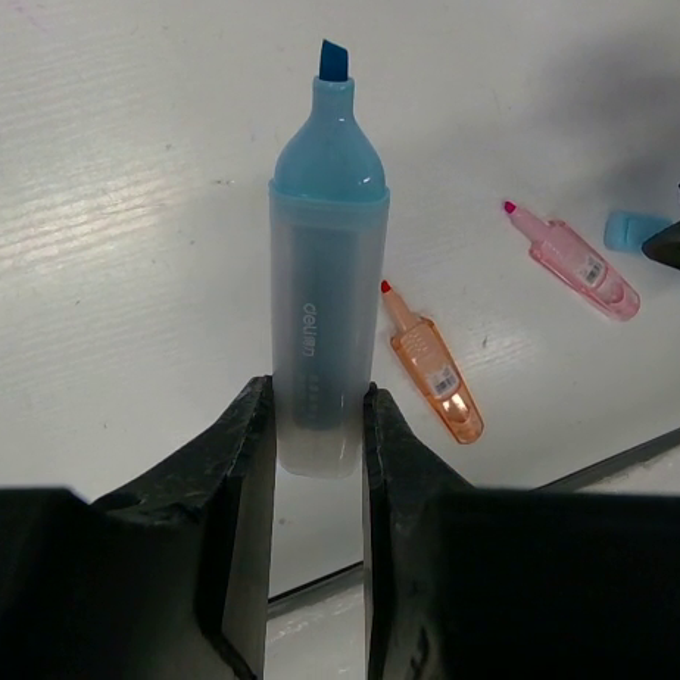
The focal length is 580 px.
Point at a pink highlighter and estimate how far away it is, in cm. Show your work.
Position in the image: (574, 261)
Edges: (555, 276), (585, 240)
Size in the image = sqrt((585 - 555)^2 + (276 - 240)^2) = 47 px
Actual size ≈ 2.8 cm
Distance from the camera = focal length * actual size / size in the image = 580 * 2.8 / 47 = 34.6 cm
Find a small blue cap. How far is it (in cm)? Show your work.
Position in the image: (636, 231)
Edges: (634, 254), (640, 213)
Size in the image = sqrt((640 - 634)^2 + (254 - 213)^2) = 41 px
Actual size ≈ 2.5 cm
Distance from the camera = focal length * actual size / size in the image = 580 * 2.5 / 41 = 35.4 cm
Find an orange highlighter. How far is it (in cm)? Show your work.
Position in the image: (433, 362)
Edges: (408, 372), (449, 350)
Size in the image = sqrt((449 - 408)^2 + (372 - 350)^2) = 47 px
Actual size ≈ 2.7 cm
Distance from the camera = focal length * actual size / size in the image = 580 * 2.7 / 47 = 33.3 cm
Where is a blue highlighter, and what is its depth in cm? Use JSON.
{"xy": [328, 255], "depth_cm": 11.3}
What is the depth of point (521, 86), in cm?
32.6
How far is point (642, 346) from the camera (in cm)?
38.0
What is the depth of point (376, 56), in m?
0.30
